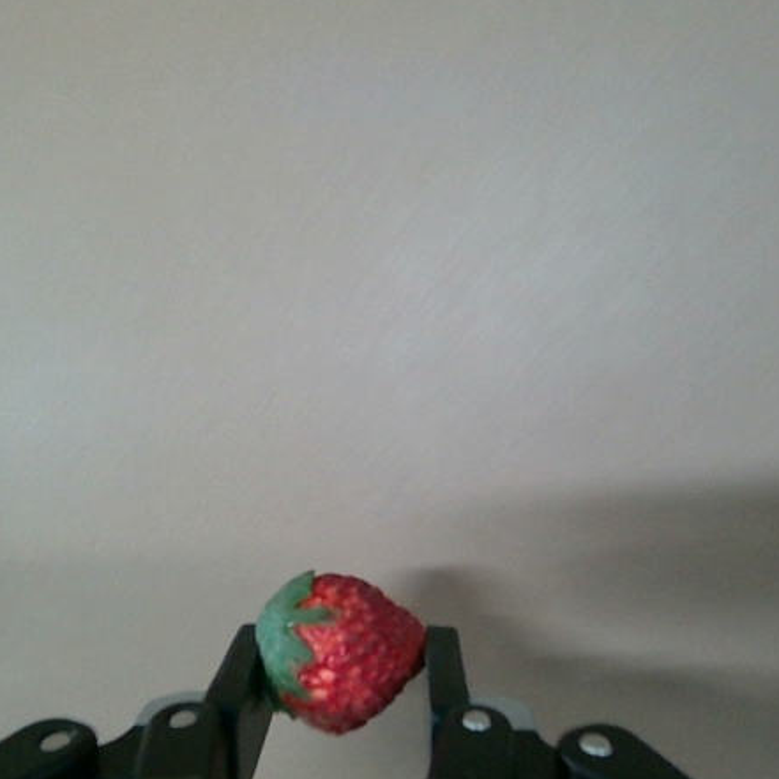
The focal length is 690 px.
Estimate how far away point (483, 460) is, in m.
0.179
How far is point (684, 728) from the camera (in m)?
0.164
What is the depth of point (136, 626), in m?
0.219
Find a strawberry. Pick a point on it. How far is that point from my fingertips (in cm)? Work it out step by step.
Where the fingertips would meet: at (351, 666), depth ≈ 16.4 cm
Strawberry: at (340, 645), depth ≈ 13.5 cm
Forward = object depth − fingertip depth = 13.5 − 16.4 = -2.9 cm
Right of the fingertips ≈ 0.0 cm
Down from the fingertips ≈ -1.5 cm
Straight-line distance = √(forward² + right² + down²) = √((-2.9)² + 0.0² + (-1.5)²) = 3.3 cm
